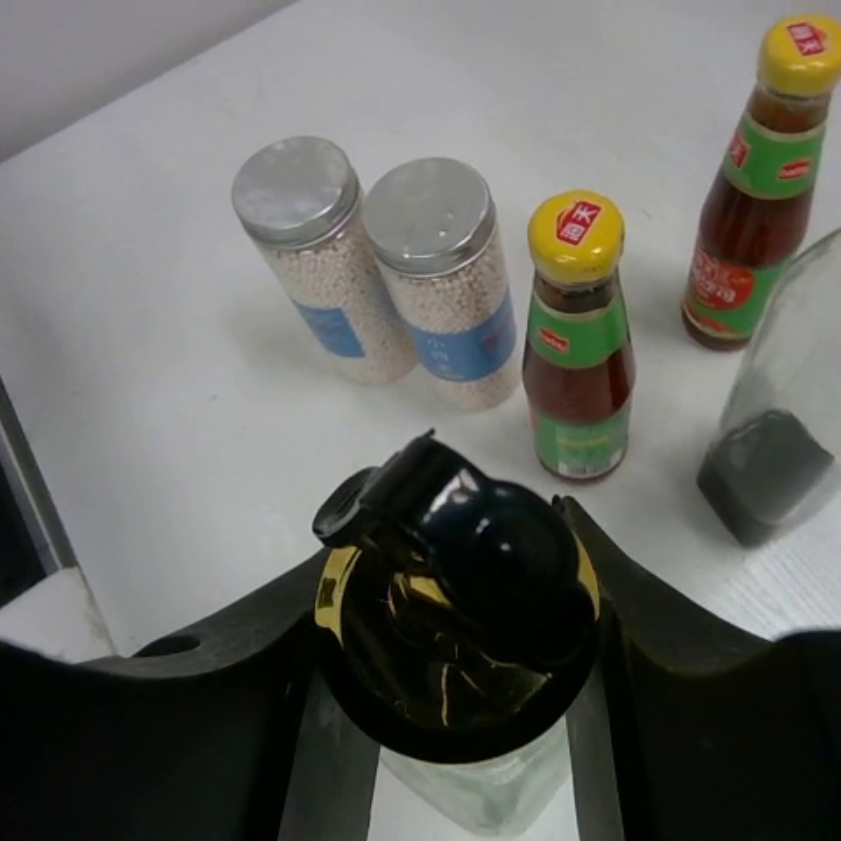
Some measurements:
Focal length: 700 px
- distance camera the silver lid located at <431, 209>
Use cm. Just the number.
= 29.9
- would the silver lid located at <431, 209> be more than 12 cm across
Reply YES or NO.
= NO
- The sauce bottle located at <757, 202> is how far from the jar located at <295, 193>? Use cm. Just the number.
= 21.0
